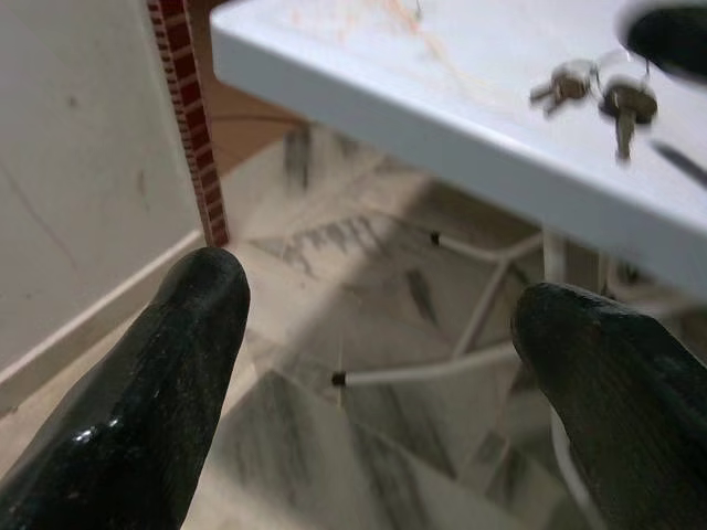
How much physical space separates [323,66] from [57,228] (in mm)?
671

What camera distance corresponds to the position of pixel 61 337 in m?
0.841

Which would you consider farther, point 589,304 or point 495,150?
point 495,150

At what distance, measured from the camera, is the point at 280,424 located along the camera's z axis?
0.860 meters

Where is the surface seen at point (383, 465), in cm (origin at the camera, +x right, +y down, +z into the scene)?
(5.4, 37.8, 83.5)

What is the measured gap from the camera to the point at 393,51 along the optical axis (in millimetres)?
314

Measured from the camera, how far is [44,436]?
5.5 cm

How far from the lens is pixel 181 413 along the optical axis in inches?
2.62

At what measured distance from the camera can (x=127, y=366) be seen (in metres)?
0.061

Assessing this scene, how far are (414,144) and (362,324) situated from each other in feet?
2.421

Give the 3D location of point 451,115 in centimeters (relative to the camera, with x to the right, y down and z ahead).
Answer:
(5.7, -8.8, 26.8)

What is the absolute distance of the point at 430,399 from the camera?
35.73 inches

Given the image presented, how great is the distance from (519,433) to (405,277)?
16.40 inches

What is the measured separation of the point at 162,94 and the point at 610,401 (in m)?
0.873

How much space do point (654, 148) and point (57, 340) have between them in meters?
0.955

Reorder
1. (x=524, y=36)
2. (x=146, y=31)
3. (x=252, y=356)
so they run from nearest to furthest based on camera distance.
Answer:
(x=524, y=36)
(x=146, y=31)
(x=252, y=356)

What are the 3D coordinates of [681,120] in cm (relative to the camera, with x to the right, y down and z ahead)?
(20.9, -9.1, 28.7)

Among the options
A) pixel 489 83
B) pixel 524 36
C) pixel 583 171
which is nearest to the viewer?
pixel 583 171

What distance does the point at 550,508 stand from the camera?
0.824 m

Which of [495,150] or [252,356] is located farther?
[252,356]

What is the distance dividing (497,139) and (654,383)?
21.7 centimetres

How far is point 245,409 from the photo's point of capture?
87.0 cm

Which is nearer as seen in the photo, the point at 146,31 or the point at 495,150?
the point at 495,150
